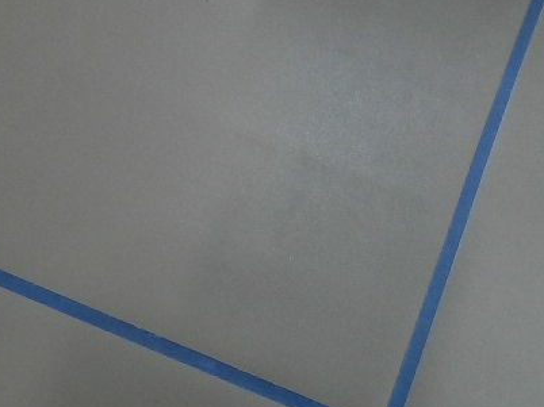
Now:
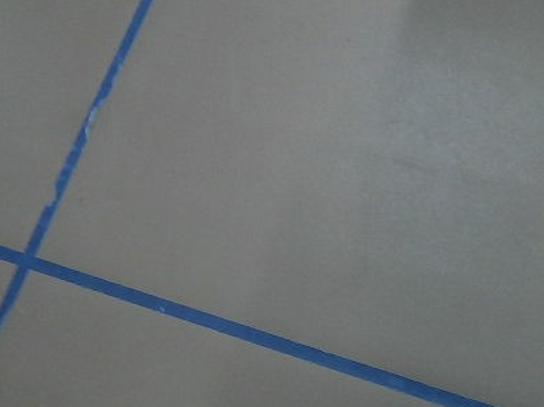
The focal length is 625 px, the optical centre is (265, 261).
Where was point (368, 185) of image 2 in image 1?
[206, 158]
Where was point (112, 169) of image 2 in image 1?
out of view
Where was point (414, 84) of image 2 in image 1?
[268, 57]
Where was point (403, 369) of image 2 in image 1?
[217, 352]
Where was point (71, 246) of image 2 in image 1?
out of view
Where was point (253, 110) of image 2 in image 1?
[94, 60]
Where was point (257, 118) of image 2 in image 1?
[97, 69]
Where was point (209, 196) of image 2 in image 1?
[32, 148]
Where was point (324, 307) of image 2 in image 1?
[143, 281]
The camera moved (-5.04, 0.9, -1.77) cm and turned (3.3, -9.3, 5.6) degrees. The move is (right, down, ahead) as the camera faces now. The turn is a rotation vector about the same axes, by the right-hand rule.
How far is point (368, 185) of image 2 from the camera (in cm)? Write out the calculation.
In image 1: (206, 158)
Lens distortion: small
With the camera's turn undone = (206, 158) rotated by (-3.3, 9.3, -5.6) degrees = (300, 196)
Disparity in x = 300 - 368 = -68 px
Pixels from centre = 300 - 265 = 35 px
Depth = (focal length * move right - pixels from centre * move ahead) / disparity = (625 * (-5.04) - 35 * (-1.77)) / (-68) = (-3150 - (-61.95)) / (-68) = -3088.05 / (-68) = 45.4 cm
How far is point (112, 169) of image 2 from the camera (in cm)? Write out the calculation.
In image 1: out of view, so can't triangulate
Depth by eye ≈ 48.1 cm
